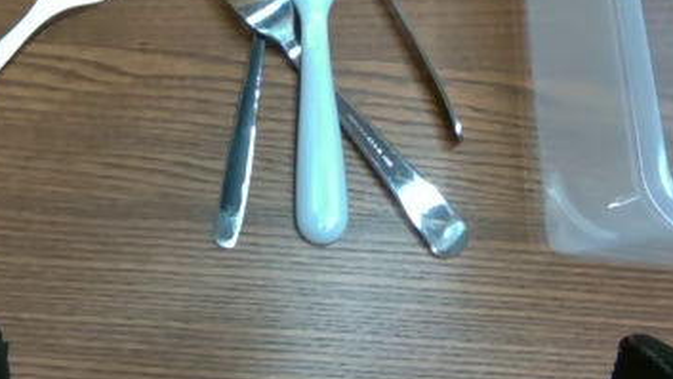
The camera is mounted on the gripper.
From where this photo was taken, how far away is the surface at (147, 319)? -> The depth is 9.8 inches.
What's the camera's distance to the surface at (439, 119)? -> About 11.4 inches.
Is the surface at (286, 151) at less than 4.7 inches from the camera? -> no
So is the surface at (42, 159) further from the camera than 5 inches, would you say? -> yes
